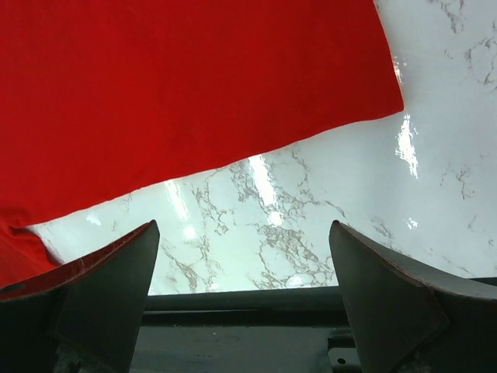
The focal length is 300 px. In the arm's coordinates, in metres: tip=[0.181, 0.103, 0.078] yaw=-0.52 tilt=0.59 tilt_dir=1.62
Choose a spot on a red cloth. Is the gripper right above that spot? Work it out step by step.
Red cloth: at (128, 95)
Where the gripper would land: (277, 181)
Gap right in the image ≈ -0.109 m
Gap up in the image ≈ 0.056 m
Image right, in the arm's axes = (cos(yaw), sin(yaw)) = (cos(-0.52), sin(-0.52)) = (0.868, -0.497)
Image up, in the arm's axes = (-sin(yaw), cos(yaw)) = (0.497, 0.868)
Move = gap right · image right + gap up · image up = -0.109 · (0.868, -0.497) + 0.056 · (0.497, 0.868) = (-0.067, 0.103) m
Goal = tip + move = (0.181, 0.103) + (-0.067, 0.103) = (0.114, 0.206) m
Distance to move = √((-0.067)² + 0.103²) = 0.123 m
Lined up (within 0.02 m)? 0.123 ≥ 0.02, so no
